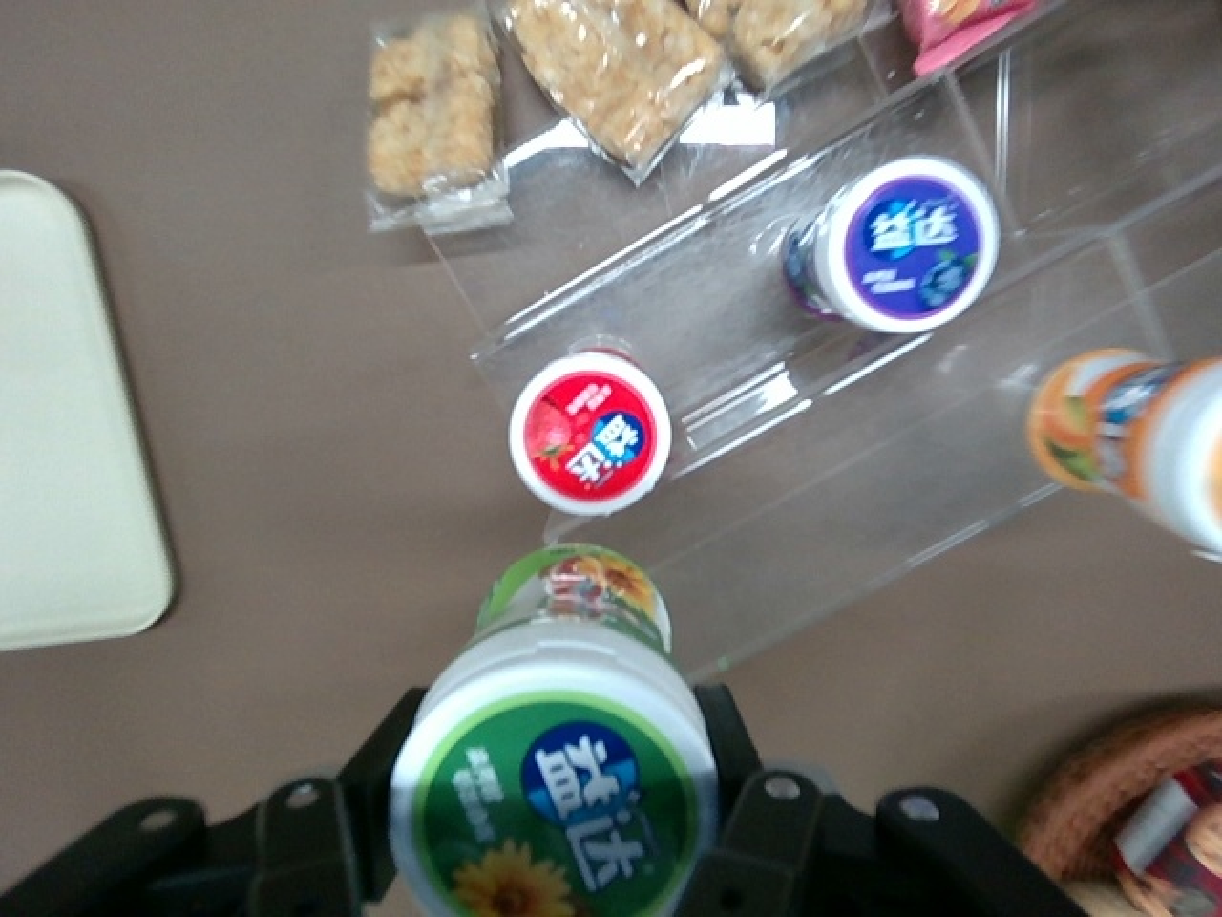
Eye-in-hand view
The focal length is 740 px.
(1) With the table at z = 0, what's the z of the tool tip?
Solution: The drop is 10.6 inches.
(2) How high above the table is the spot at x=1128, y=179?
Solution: It's 0.0 inches up.
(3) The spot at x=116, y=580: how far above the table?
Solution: It's 0.0 inches up.
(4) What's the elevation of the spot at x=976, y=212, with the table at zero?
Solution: It's 6.7 inches up.
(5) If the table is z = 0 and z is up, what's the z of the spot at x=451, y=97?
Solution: Its height is 1.6 inches.
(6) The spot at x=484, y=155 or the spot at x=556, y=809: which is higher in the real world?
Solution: The spot at x=556, y=809 is higher.
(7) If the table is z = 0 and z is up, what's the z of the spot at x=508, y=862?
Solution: It's 12.2 inches up.
